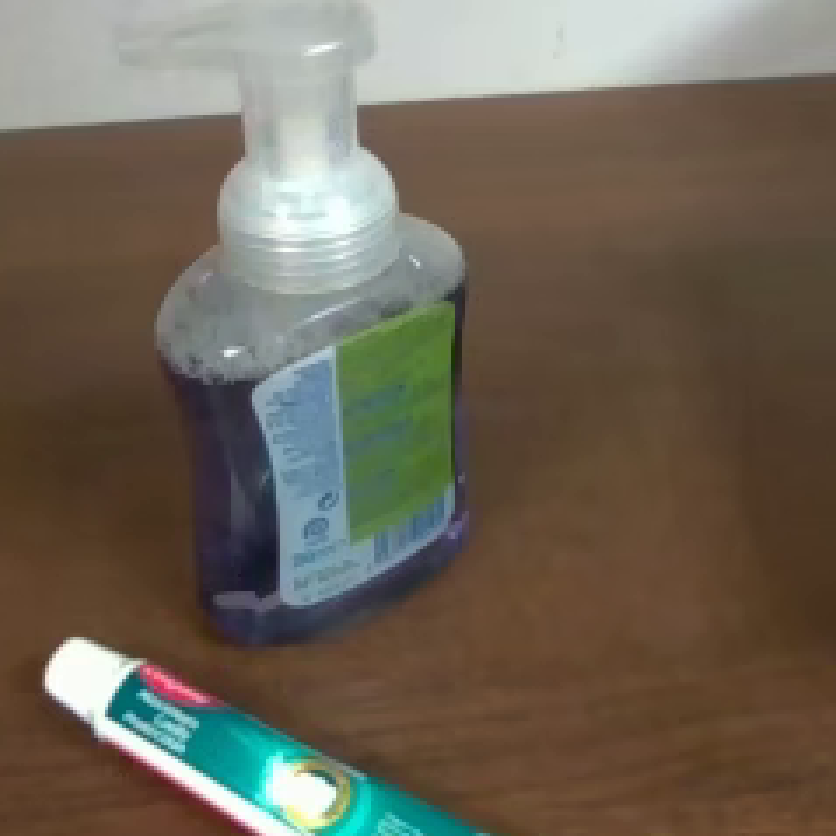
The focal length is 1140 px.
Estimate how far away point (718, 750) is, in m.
0.273
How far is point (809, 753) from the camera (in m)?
0.271
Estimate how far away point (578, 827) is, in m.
0.259
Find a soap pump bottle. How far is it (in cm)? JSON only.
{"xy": [316, 309], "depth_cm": 25.6}
